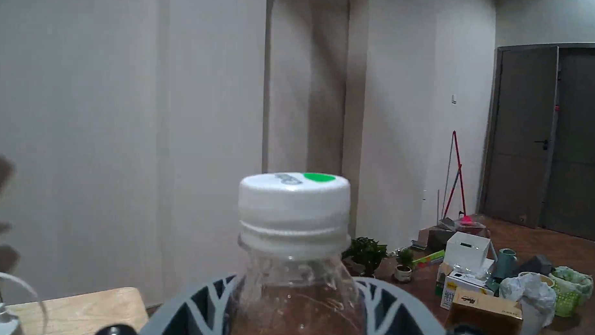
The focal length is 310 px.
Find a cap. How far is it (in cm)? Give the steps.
Location: (294, 199)
Opposite edges: (238, 215), (350, 217)
Apparent size = √((350 - 238)² + (217 - 215)²) = 112 px
Real size ≈ 3.3 cm
Distance = focal length × real size / apparent size = 310 × 3.3 / 112 = 9.1 cm
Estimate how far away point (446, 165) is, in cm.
338.1
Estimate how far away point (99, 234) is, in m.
1.445
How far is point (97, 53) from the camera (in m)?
1.310
